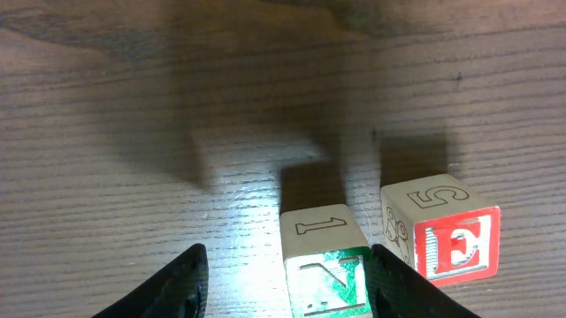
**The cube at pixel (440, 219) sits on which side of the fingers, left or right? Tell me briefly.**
The cube at pixel (440, 219)? right.

